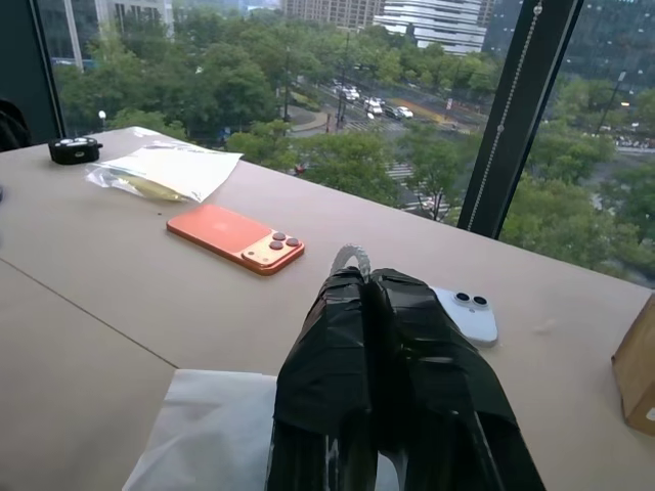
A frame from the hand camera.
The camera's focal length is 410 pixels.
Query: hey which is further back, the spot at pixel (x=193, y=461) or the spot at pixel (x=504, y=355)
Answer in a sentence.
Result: I think the spot at pixel (x=504, y=355).
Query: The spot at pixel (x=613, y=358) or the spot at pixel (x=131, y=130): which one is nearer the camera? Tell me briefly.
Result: The spot at pixel (x=613, y=358), by the look of it.
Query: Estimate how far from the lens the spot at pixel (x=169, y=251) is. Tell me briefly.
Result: About 471 mm.
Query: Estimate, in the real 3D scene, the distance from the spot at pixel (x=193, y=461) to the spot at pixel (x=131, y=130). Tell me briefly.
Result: Around 810 mm, point to point.
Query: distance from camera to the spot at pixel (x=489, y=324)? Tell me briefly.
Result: About 396 mm from the camera.
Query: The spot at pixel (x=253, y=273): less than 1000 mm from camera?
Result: yes
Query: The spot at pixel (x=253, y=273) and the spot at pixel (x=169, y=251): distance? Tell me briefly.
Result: Best guess: 108 mm.
